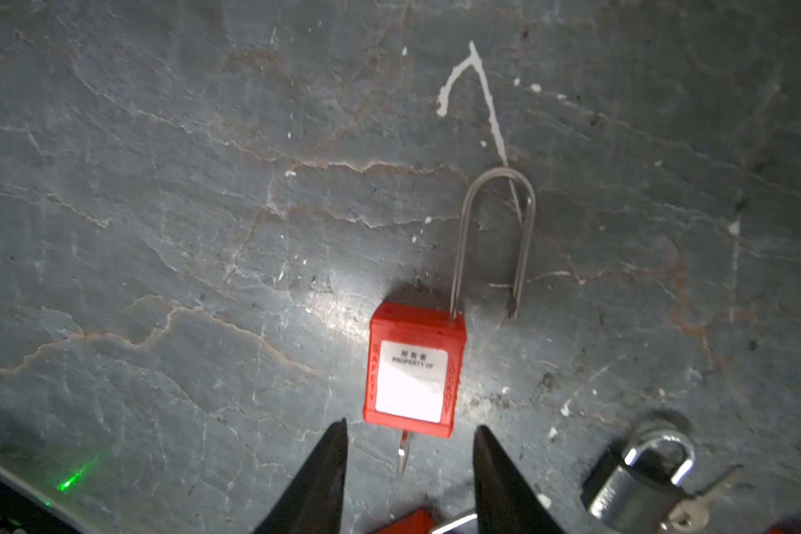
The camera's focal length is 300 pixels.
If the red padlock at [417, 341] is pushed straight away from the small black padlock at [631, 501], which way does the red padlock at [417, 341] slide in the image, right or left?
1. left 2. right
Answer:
1
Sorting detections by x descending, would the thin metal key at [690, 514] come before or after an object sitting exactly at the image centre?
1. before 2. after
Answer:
1
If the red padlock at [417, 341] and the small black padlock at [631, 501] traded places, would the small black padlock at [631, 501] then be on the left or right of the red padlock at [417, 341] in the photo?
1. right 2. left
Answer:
2
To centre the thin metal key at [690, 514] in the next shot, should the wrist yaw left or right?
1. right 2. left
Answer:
1
